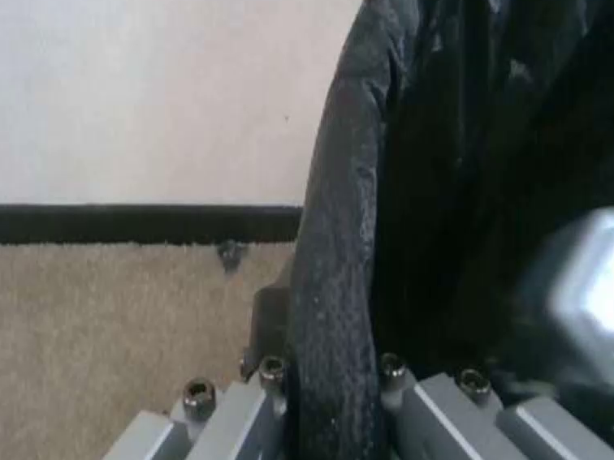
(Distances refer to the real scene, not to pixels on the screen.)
Prompt: What is the distance between the spot at (10, 301) and the spot at (78, 7), measured point to point?
Response: 305 mm

Prompt: Tell which is farther away: the spot at (131, 286) or the spot at (372, 69).
Response: the spot at (131, 286)

Prompt: Between the spot at (197, 108) and the spot at (78, 7), which is at greater depth?
Response: the spot at (197, 108)

Prompt: Guess how far the spot at (10, 301) is from the lens.
Response: 491 mm

Prompt: Now find how far the spot at (106, 161) is from the spot at (197, 108).
Response: 135 mm

Prompt: What's the depth of the spot at (9, 324) in this frame?
Response: 475 mm

Prompt: What's the camera depth reading for the spot at (106, 161)?
Response: 497 mm

